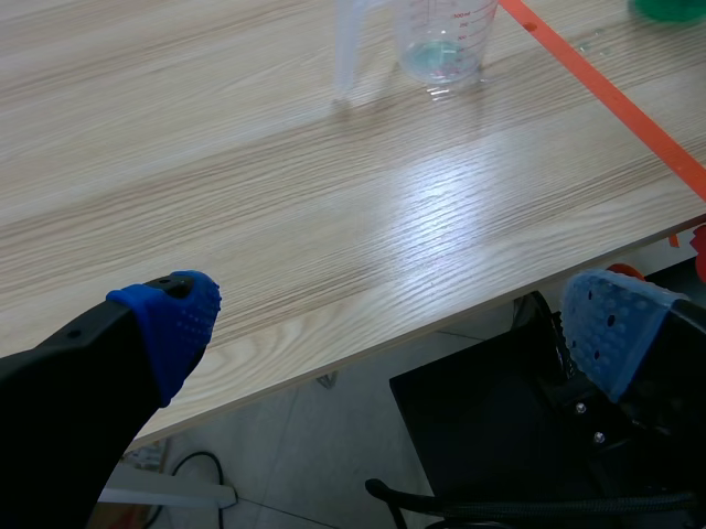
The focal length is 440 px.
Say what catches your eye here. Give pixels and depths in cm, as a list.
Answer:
- jug (441,38): 31.9 cm

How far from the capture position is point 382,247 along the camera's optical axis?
0.289m

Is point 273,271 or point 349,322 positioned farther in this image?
point 273,271

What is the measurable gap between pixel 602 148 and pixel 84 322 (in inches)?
13.39

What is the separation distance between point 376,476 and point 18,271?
0.705 meters

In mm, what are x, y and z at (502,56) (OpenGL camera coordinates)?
(125, 185, -368)

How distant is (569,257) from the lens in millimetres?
272

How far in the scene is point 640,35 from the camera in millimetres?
363

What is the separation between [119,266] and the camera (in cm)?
30.5

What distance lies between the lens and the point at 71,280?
303mm

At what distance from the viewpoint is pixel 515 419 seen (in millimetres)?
433

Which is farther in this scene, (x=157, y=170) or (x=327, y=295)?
(x=157, y=170)

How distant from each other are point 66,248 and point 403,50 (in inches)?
11.84

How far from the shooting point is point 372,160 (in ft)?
1.071

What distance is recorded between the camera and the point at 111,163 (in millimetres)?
354

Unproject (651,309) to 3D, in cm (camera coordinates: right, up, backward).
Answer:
(5.9, -0.7, -8.5)

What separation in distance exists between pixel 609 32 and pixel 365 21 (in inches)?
8.49

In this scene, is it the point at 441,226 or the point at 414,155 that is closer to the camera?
the point at 441,226
